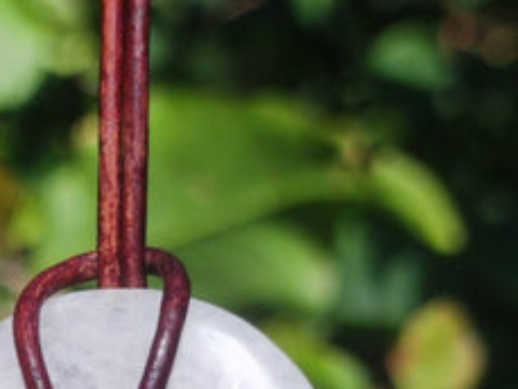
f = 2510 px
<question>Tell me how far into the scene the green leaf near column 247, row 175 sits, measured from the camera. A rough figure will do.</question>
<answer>Roughly 327 mm.</answer>
